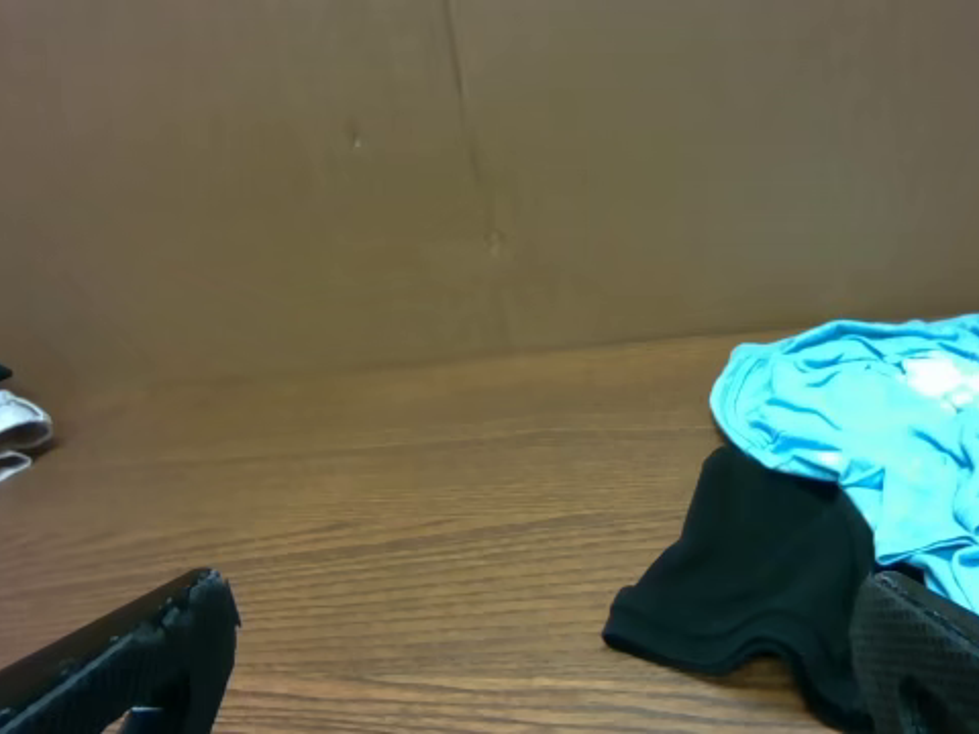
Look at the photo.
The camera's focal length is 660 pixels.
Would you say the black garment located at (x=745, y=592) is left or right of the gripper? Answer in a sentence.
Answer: With respect to the fingers, the black garment located at (x=745, y=592) is located on the right.
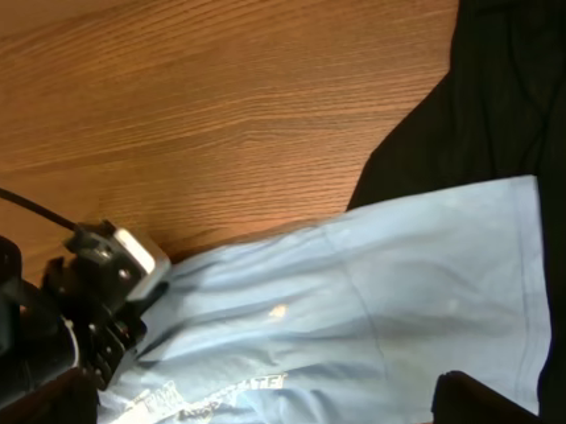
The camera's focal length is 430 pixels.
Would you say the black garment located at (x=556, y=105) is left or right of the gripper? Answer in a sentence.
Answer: With respect to the fingers, the black garment located at (x=556, y=105) is located on the right.
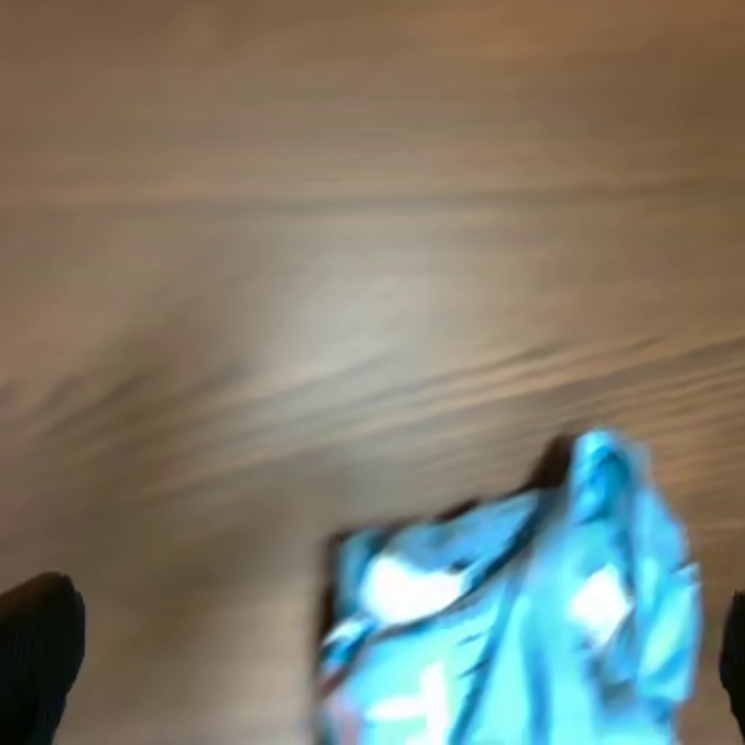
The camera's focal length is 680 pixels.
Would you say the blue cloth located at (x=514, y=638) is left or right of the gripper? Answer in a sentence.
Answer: With respect to the fingers, the blue cloth located at (x=514, y=638) is located on the right.
